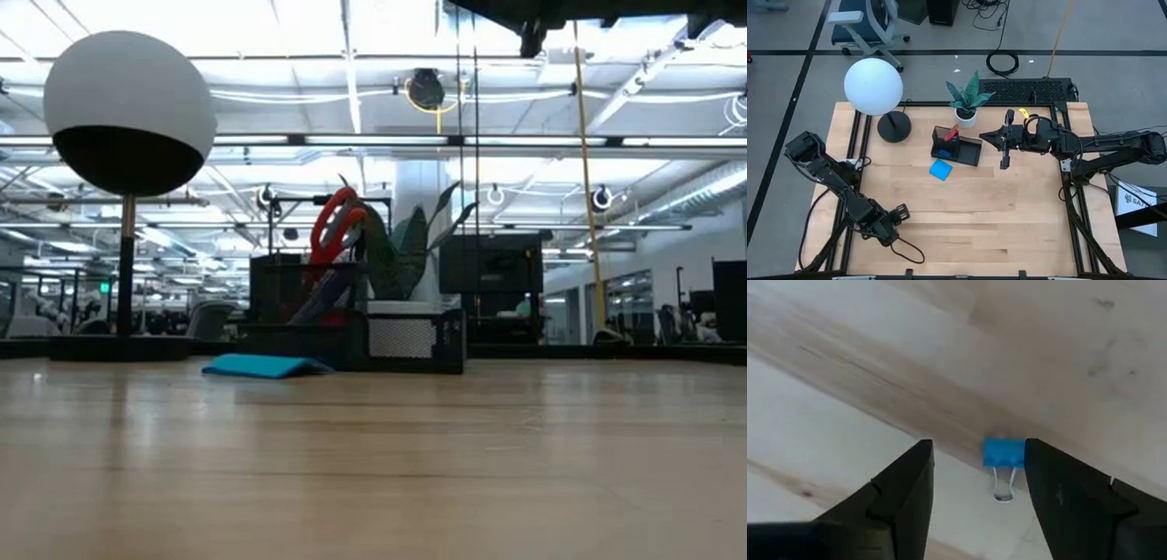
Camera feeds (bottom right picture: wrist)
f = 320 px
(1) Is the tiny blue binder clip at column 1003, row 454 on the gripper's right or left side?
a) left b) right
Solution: b
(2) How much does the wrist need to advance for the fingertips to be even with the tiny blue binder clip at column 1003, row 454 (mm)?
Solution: 7mm
